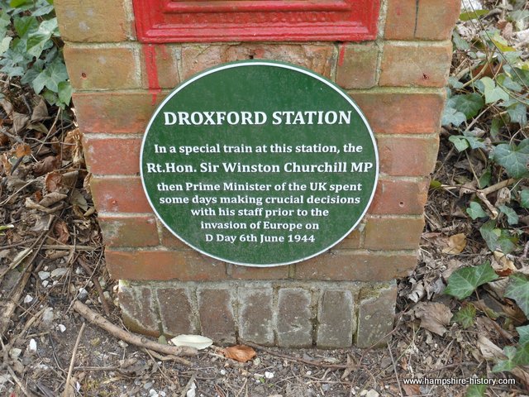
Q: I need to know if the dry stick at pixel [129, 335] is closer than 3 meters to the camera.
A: Yes
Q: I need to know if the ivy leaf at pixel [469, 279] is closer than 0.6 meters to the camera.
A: No
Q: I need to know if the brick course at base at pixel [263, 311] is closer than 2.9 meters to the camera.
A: Yes
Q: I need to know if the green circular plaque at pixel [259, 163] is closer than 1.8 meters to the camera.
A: Yes
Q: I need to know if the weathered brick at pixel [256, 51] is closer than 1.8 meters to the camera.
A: Yes
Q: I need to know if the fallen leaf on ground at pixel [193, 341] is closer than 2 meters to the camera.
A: Yes
